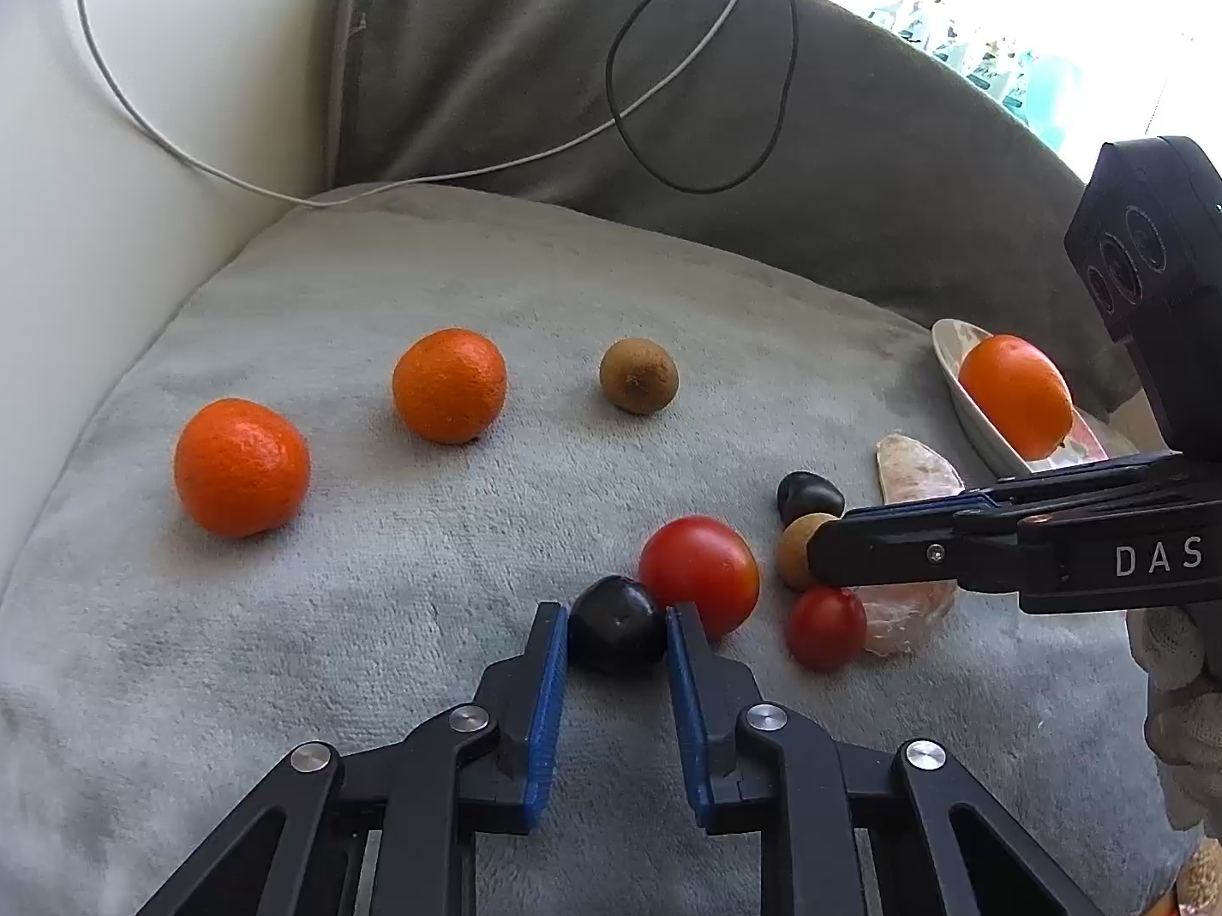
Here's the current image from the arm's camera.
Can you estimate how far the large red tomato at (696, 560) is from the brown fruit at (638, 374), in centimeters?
~7.7 centimeters
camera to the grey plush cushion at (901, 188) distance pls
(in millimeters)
~288 millimeters
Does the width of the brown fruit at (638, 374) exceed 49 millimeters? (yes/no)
No
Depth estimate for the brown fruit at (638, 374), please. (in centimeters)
~17.9 centimeters
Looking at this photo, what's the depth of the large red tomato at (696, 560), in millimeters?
~128 millimeters
